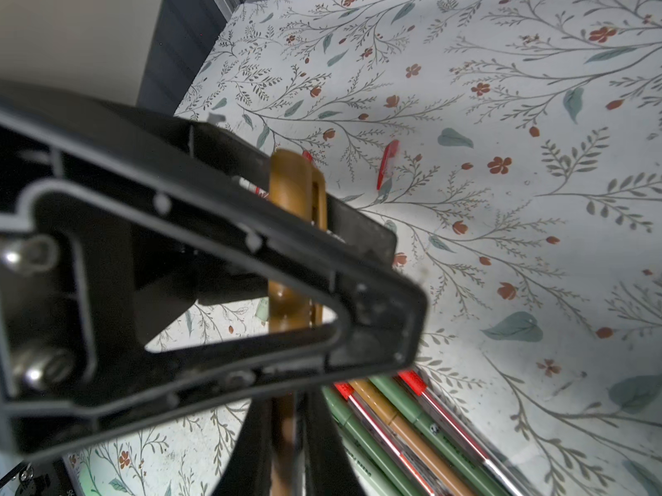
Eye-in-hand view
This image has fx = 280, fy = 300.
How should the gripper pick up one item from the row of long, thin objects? Grip it gently across its narrow width near the middle, taking care not to disturb the ones beside it.
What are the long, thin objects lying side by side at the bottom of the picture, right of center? They look like a row of pens or markers in several colors.
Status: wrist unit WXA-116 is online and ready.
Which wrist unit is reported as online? The wrist unit reported as online is WXA-116.
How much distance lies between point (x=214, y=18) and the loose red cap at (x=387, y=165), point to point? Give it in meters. 0.535 m
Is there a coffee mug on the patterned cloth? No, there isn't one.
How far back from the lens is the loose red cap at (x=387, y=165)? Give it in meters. 0.290 m
